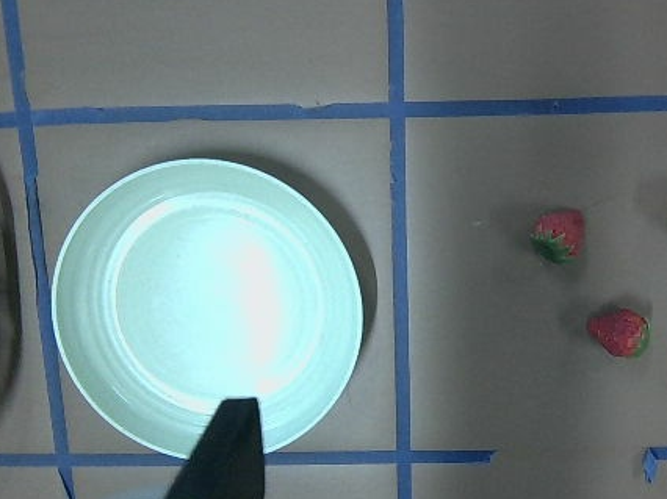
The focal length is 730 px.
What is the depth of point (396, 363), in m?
0.492
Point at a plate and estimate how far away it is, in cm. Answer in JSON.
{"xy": [207, 288], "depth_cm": 47.8}
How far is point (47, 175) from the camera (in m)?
0.469
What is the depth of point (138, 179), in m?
0.452
